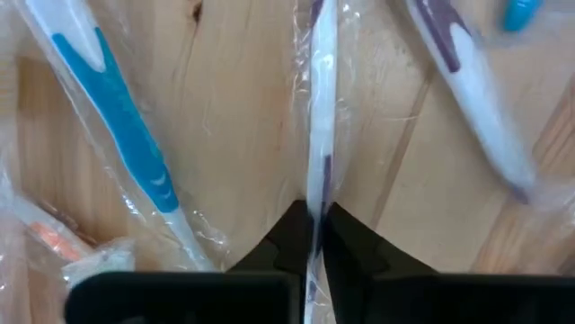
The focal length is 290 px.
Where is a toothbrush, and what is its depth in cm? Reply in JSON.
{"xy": [460, 58], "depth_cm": 7.4}
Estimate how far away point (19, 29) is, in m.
0.079
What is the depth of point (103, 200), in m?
0.097
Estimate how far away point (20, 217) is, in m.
0.100
